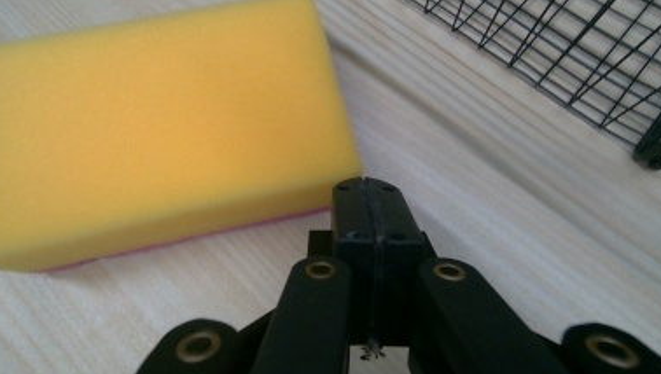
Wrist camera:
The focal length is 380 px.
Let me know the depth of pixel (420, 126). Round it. 14 cm
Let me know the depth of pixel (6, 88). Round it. 11 cm
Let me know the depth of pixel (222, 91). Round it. 11 cm
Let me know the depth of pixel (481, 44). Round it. 15 cm
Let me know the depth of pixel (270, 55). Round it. 11 cm
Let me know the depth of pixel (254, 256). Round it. 13 cm
